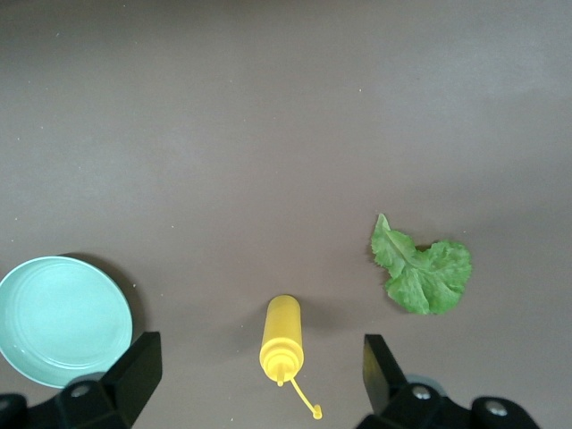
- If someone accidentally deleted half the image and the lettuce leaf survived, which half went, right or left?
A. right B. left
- B
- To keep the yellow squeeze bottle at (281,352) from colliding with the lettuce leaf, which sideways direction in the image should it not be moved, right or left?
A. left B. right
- B
